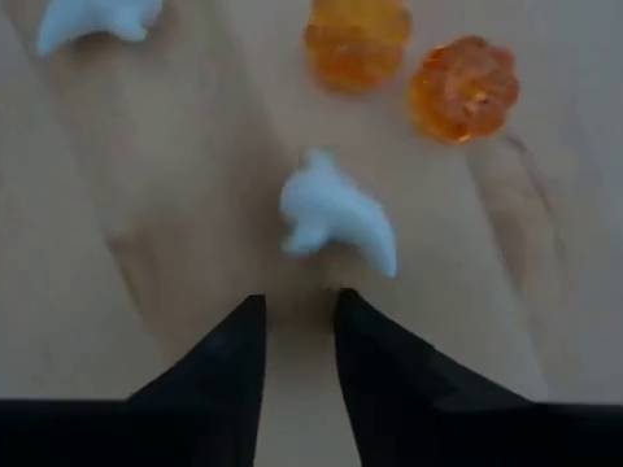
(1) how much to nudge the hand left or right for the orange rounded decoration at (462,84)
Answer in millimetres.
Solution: Right: 33 millimetres
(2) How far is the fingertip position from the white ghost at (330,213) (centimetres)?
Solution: ~3.0 centimetres
